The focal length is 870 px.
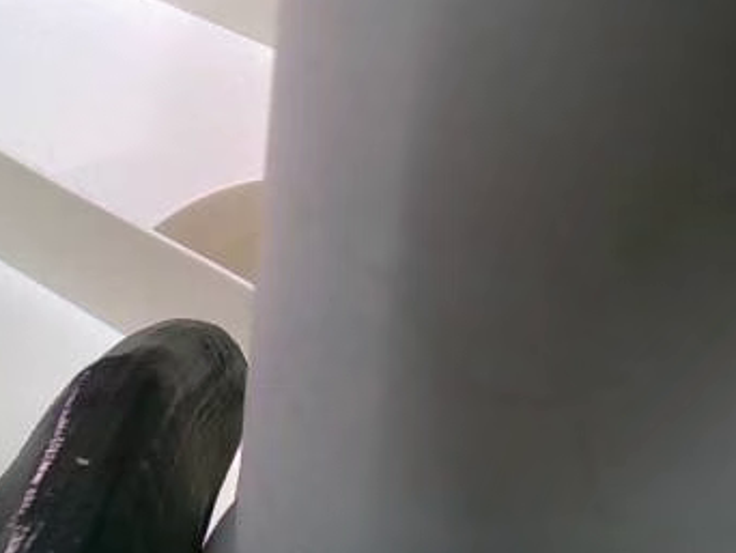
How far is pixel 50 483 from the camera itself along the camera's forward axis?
6.0 cm

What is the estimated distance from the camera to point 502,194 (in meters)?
0.052

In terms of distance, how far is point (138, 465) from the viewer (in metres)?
0.062

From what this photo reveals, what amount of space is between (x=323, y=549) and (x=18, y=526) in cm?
2.1

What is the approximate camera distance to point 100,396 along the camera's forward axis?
0.220ft

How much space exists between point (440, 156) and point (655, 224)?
0.047 feet

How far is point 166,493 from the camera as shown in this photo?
0.207 feet

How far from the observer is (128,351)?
0.243ft

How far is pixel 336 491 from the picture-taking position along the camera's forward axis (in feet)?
0.194

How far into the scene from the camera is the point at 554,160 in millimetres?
50

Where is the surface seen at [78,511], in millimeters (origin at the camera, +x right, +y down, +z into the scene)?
(-20, 16, 58)

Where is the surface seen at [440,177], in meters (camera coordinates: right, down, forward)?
(0.004, -0.006, 0.052)

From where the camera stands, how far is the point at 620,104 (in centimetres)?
4.9

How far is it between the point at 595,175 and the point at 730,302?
0.013 m

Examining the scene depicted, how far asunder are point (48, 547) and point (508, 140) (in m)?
0.039

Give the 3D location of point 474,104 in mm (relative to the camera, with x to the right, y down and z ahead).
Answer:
(6, -10, 49)
